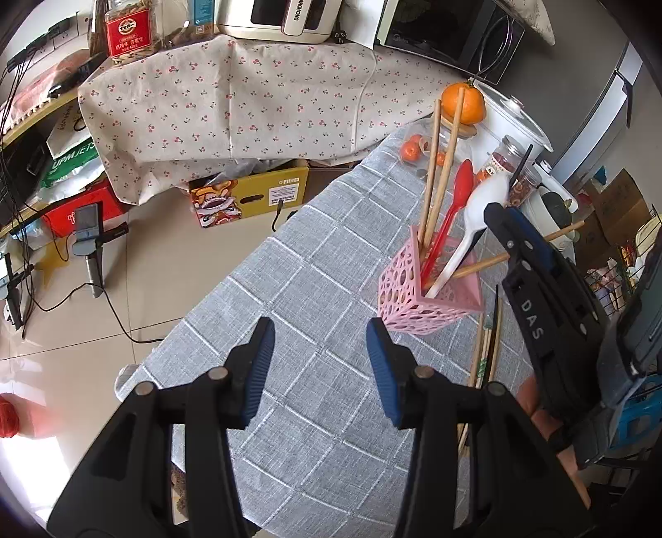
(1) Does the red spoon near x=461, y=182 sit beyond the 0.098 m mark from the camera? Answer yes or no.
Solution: Yes
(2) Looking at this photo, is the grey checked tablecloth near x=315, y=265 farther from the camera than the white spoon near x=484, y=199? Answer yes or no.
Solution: Yes
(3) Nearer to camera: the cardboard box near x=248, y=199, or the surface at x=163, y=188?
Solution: surface at x=163, y=188
